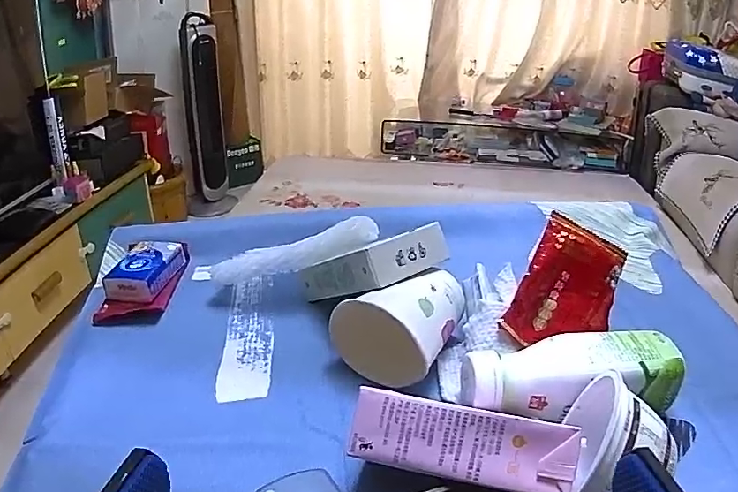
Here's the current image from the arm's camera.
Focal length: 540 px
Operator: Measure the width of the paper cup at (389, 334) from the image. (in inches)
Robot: 3 inches
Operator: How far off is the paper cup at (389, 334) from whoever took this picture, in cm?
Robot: 36 centimeters
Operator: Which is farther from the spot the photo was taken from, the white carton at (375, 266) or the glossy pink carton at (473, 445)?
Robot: The white carton
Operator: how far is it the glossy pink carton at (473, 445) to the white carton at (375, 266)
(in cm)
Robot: 16 centimeters
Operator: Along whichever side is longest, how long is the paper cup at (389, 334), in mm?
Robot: 96 millimeters
